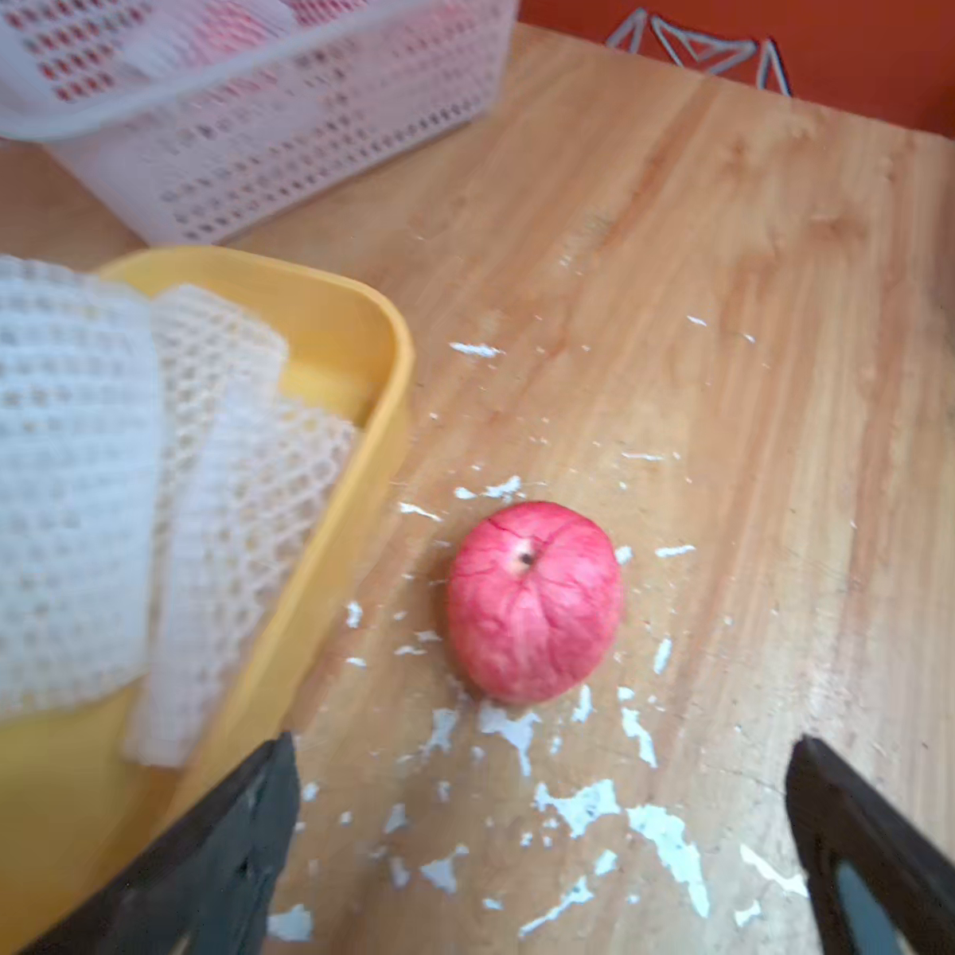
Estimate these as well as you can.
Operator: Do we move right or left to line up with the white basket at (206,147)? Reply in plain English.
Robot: From what I can see, left.
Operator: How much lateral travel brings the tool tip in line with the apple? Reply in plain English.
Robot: For the apple: 0.1 inches left.
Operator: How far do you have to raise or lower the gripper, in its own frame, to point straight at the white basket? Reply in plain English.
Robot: It's 3.9 inches up.
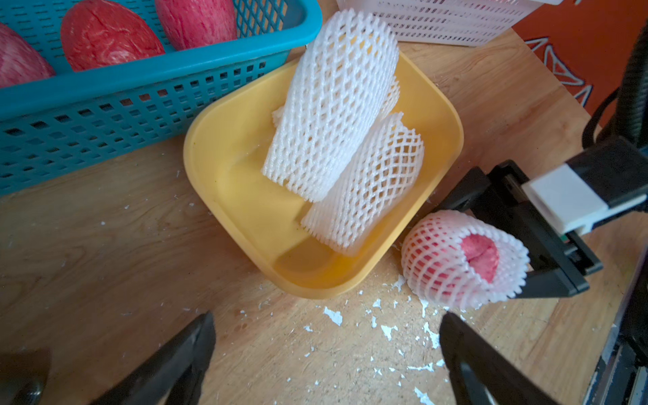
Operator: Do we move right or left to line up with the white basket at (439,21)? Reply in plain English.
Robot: From what I can see, right.
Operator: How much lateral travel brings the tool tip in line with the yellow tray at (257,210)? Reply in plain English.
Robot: For the yellow tray: 2.6 inches left.
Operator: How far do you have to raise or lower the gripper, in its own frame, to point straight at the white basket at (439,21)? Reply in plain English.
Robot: It's 5.9 inches up.
